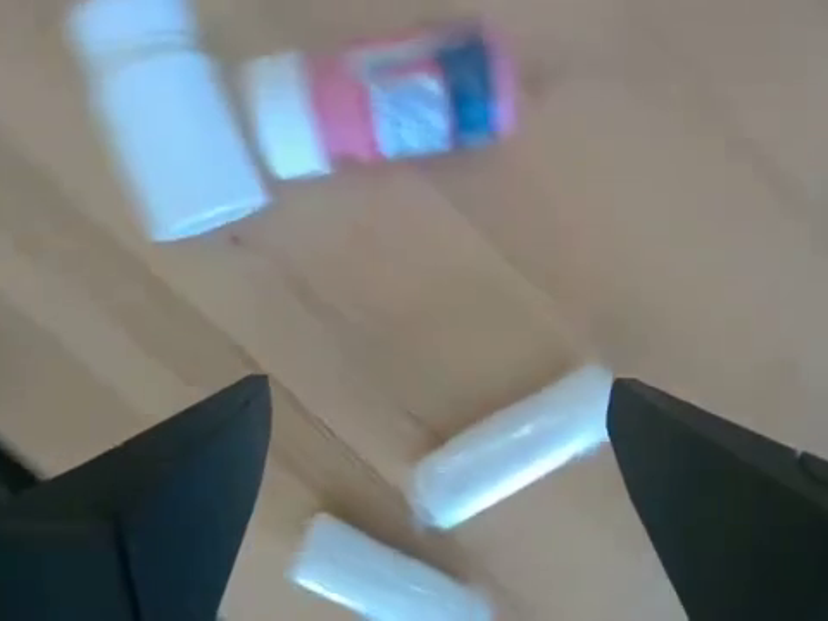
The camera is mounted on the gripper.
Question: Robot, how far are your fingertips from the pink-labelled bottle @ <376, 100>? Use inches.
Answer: 3.7

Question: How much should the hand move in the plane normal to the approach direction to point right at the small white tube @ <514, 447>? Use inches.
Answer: right 1.3 and down 2.4

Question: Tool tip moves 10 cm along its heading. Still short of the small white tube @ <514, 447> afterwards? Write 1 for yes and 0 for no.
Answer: 0

